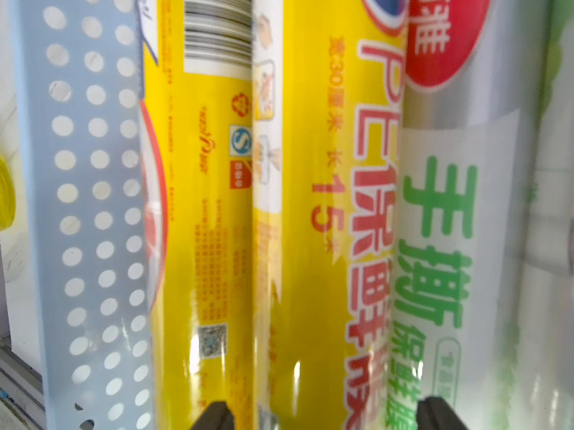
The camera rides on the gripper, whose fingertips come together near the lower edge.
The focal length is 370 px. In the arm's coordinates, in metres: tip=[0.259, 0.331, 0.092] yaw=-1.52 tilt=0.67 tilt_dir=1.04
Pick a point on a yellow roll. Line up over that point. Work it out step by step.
Yellow roll: at (315, 229)
Going straight down, the gripper lands at: (331, 413)
Offset right in the image ≈ -0.005 m
Offset up in the image ≈ 0.046 m
Image right, in the arm's axes = (cos(yaw), sin(yaw)) = (cos(-1.52), sin(-1.52)) = (0.051, -0.999)
Image up, in the arm's axes = (-sin(yaw), cos(yaw)) = (0.999, 0.051)
Move = offset right * image right + offset up * image up = -0.005 * (0.051, -0.999) + 0.046 * (0.999, 0.051) = (0.046, 0.007) m
Target = tip + move = (0.259, 0.331) + (0.046, 0.007) = (0.305, 0.338) m
Length of the move = sqrt(0.046^2 + 0.007^2) = 0.047 m
Lined up already (within 0.02 m)? 0.047 >= 0.02, so no
